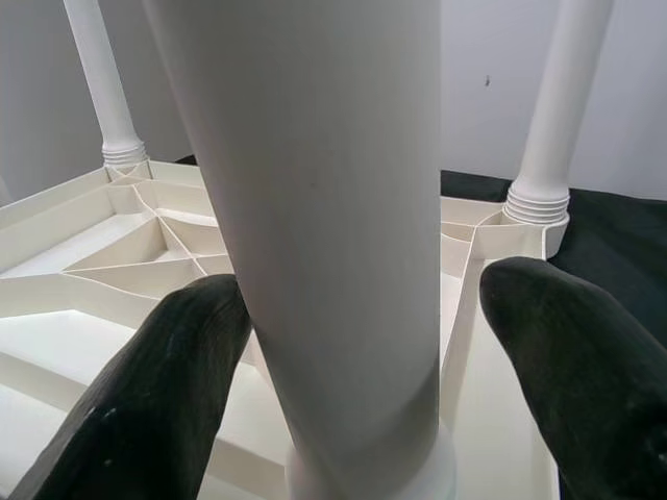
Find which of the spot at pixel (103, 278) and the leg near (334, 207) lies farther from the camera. the spot at pixel (103, 278)
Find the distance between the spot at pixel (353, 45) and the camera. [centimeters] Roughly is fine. ~5 cm
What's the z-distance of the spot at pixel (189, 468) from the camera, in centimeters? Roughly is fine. ~6 cm
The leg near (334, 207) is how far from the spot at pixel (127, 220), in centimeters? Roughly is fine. ~44 cm
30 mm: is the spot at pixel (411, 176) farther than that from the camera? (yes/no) yes
